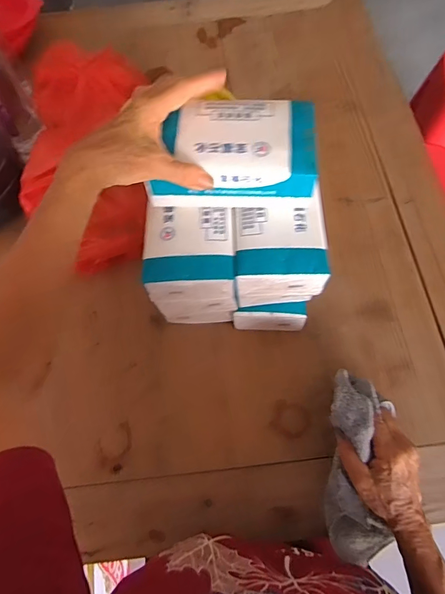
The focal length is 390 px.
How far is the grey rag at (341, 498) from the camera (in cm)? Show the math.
Edge pixels: (361, 378), (358, 565)
Actual span ≈ 20.9 cm
Span in the image = √((361 - 358)² + (565 - 378)²) = 187 px
Distance from the camera = focal length · actual span / span in the image = 390 · 20.9 / 187 = 43.6 cm
